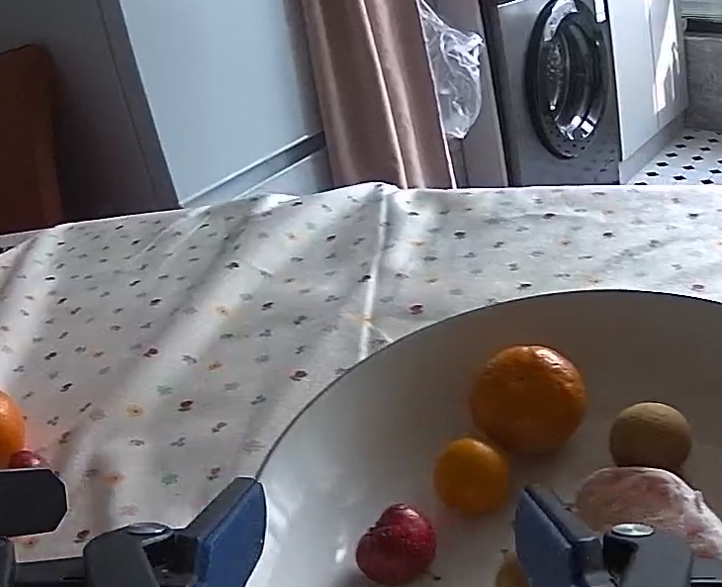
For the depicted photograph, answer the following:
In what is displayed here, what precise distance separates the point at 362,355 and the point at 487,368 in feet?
0.329

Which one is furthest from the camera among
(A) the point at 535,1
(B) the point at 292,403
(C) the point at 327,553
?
(A) the point at 535,1

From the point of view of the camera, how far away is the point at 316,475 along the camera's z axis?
0.781 feet

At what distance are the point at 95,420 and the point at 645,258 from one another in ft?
0.949

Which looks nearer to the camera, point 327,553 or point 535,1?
point 327,553

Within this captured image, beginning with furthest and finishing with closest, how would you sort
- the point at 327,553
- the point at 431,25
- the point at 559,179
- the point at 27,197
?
1. the point at 559,179
2. the point at 431,25
3. the point at 27,197
4. the point at 327,553

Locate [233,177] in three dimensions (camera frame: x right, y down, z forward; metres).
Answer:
(-0.201, -0.183, 1.149)

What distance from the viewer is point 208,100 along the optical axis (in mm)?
1085

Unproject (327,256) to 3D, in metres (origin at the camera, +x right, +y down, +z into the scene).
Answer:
(-0.020, -0.022, 0.451)

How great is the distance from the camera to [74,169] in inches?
46.66

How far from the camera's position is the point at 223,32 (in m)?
1.082

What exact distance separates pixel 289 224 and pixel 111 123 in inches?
27.93

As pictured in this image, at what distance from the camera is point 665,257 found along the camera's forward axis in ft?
1.205

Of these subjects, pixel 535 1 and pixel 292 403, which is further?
pixel 535 1

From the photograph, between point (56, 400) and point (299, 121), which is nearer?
point (56, 400)

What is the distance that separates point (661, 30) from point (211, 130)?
179.3 cm

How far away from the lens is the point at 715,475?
0.724 feet

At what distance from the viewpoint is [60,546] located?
267mm

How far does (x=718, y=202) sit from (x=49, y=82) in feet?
3.386

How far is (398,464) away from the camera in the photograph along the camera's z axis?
253 mm

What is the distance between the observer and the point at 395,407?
26.3cm

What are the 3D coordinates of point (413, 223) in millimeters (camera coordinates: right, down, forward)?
(33, -44, 465)
